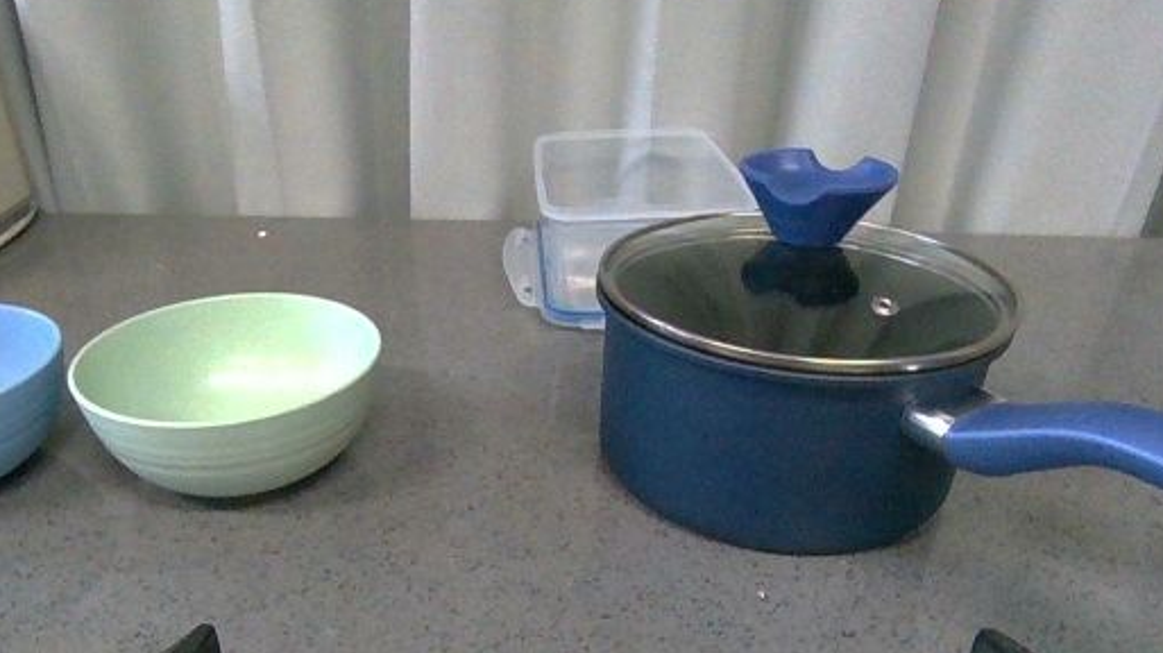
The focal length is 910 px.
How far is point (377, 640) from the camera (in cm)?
32.3
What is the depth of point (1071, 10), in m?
0.648
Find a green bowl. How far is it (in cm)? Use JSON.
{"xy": [232, 393], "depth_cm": 45.4}
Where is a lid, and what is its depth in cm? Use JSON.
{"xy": [937, 295], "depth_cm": 36.0}
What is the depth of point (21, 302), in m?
0.602
